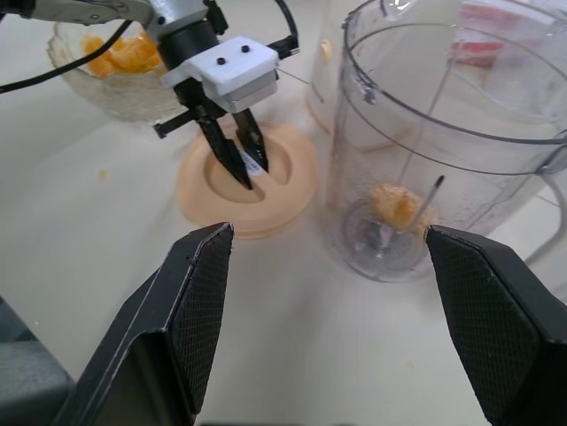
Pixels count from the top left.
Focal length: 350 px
range delta the surface at x=230, y=57 minus the surface at x=228, y=230:
13 cm
the surface at x=316, y=76 observed depth:
35 cm
the surface at x=526, y=88 depth value:
19 cm
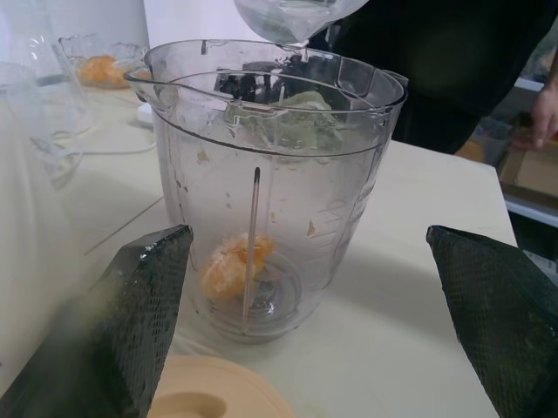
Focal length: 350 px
range delta the surface at x=361, y=340 minus the surface at x=166, y=252:
18 cm
the surface at x=301, y=72 observed depth:
23 cm
the surface at x=370, y=374 depth value:
23 cm
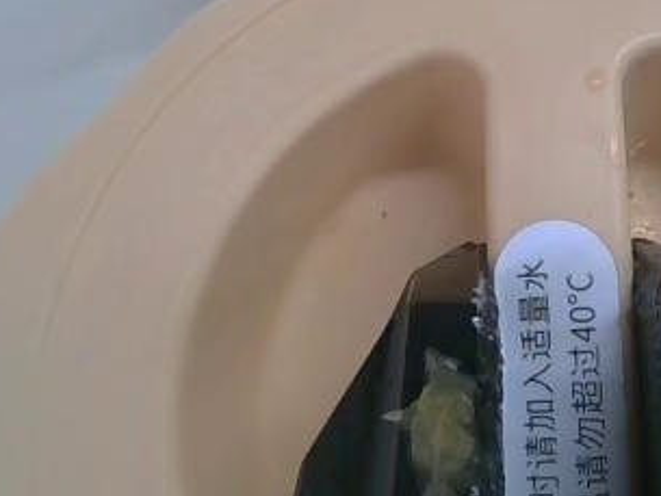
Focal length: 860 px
the surface at x=594, y=334 observed depth:
8 cm
the surface at x=482, y=403 depth value:
7 cm
